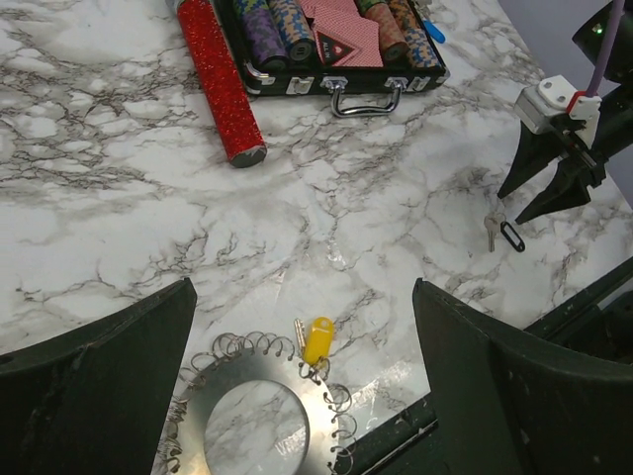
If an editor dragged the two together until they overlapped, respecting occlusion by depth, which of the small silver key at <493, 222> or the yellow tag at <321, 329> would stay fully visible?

The yellow tag

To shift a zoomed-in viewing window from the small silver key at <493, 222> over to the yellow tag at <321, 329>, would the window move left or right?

Left

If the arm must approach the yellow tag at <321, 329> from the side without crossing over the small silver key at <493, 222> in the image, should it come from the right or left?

Left

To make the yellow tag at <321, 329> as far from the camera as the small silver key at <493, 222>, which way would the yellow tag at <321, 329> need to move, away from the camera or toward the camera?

Away from the camera

